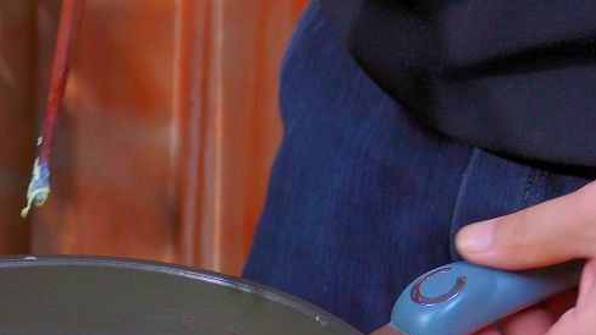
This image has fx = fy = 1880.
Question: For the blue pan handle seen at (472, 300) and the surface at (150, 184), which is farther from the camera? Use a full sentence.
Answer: Between the blue pan handle seen at (472, 300) and the surface at (150, 184), the object deeper in the scene is the surface at (150, 184).

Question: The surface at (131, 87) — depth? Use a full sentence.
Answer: Measured from the camera, the surface at (131, 87) is 1.31 metres away.

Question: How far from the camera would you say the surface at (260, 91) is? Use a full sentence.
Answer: Along the camera's viewing axis, the surface at (260, 91) is 1.24 metres out.

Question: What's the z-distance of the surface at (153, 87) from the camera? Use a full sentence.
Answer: The z-distance from the camera to the surface at (153, 87) is 1.30 metres.

